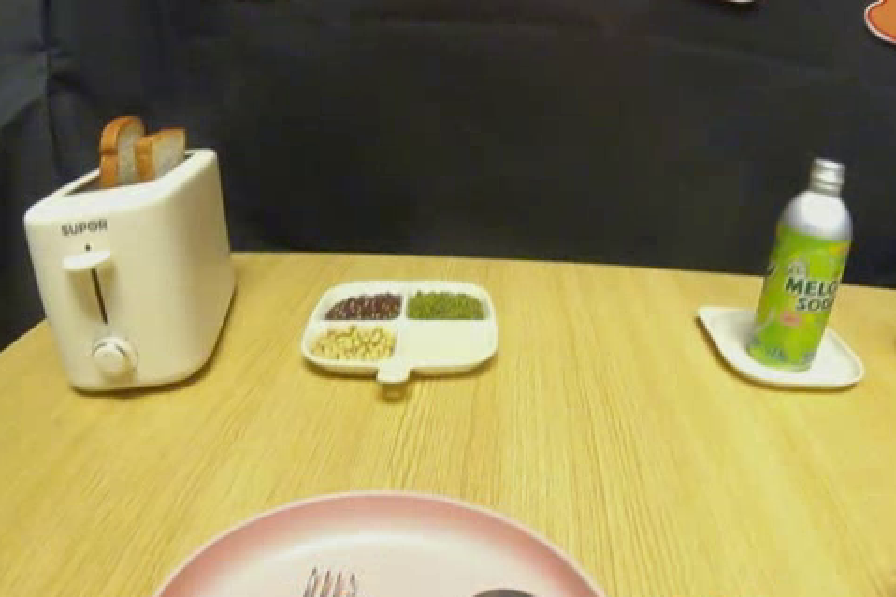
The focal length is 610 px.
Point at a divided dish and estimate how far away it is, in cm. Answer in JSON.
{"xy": [399, 332], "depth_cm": 49.0}
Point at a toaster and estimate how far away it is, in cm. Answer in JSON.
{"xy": [133, 277], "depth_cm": 36.4}
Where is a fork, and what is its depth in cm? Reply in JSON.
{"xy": [322, 592], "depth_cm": 26.1}
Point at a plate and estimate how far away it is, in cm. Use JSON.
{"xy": [429, 543], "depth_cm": 29.4}
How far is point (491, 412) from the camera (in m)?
0.422
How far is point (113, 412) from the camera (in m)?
0.388
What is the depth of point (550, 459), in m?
0.376
